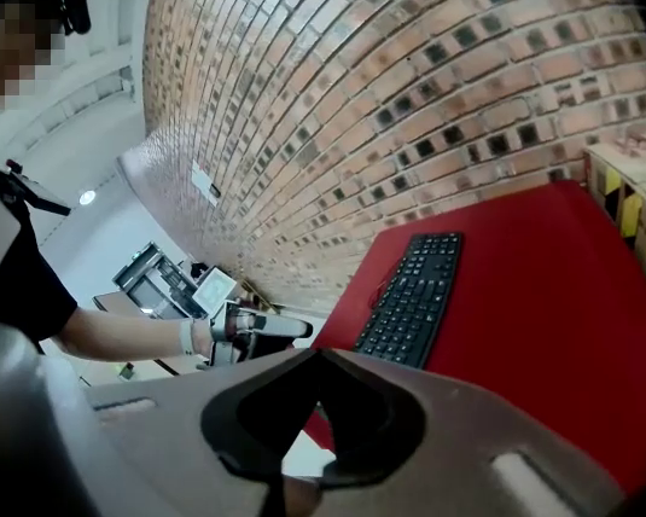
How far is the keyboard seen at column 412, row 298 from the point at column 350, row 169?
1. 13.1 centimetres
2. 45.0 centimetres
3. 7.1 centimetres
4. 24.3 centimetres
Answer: 2
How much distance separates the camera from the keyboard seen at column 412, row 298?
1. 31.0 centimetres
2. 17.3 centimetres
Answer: 1
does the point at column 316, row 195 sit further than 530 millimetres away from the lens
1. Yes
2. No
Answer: 1
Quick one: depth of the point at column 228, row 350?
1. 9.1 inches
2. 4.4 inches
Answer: 1
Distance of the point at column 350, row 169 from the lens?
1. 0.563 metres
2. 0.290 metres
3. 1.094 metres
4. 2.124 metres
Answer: 1
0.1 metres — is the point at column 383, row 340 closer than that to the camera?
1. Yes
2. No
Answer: 2
